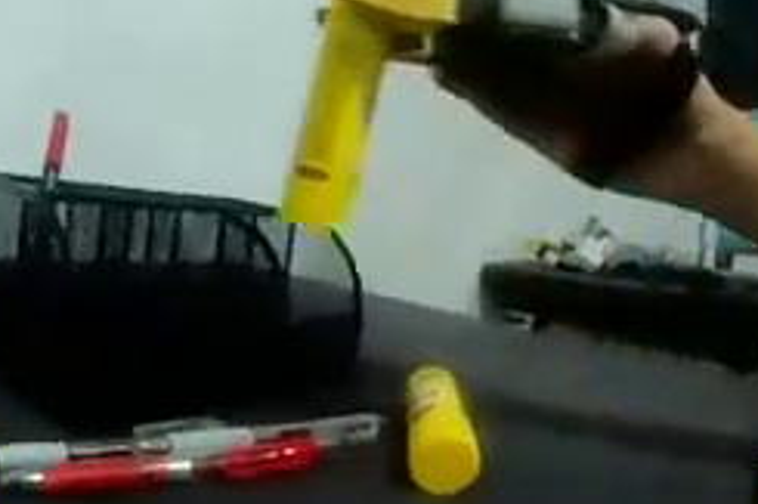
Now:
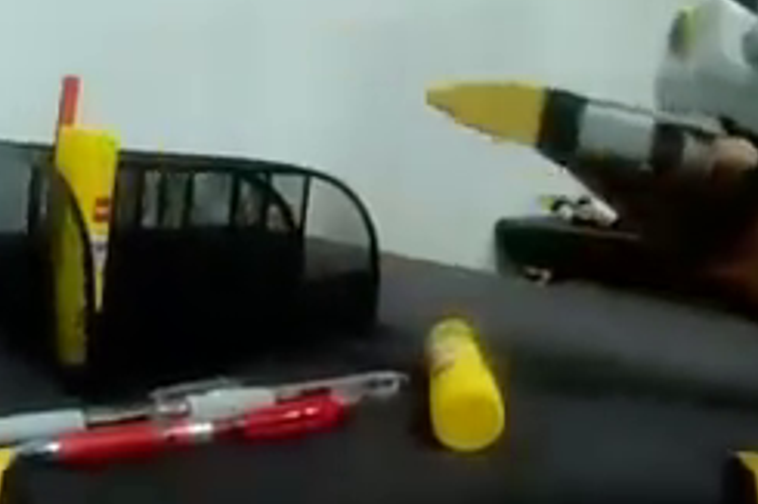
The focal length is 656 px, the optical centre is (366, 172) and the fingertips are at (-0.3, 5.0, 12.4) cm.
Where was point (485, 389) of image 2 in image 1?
[463, 435]
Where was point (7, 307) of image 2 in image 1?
out of view
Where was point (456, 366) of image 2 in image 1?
[435, 411]
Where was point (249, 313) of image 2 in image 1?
[233, 355]
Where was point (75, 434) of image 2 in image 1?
[58, 466]
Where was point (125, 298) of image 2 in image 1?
[111, 332]
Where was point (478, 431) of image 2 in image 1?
[454, 477]
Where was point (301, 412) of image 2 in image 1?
[280, 453]
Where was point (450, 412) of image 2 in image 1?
[427, 458]
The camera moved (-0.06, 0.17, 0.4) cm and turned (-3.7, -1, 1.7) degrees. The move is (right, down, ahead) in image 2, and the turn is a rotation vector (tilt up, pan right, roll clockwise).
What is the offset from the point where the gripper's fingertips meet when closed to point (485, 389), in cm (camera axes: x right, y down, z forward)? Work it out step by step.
In image 1: (463, 435)
Lens distortion: too large to triangulate
Estimated depth: about 25.0 cm
Right of the camera: about 4.8 cm
Down from the camera: about 8.7 cm
From the fingertips = (right, down, depth) - fingertips = (4.8, 8.7, 25.0) - (-0.3, 5.0, 12.4) = (5.1, 3.7, 12.6) cm
Between the fingers? no
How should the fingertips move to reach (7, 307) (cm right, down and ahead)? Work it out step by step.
In image 1: out of view, so can't triangulate
Estimated depth: about 30.3 cm
Right of the camera: about -18.9 cm
Down from the camera: about 7.1 cm
From the fingertips = (right, down, depth) - fingertips = (-18.9, 7.1, 30.3) - (-0.3, 5.0, 12.4) = (-18.6, 2.1, 17.9) cm
Between the fingers? no
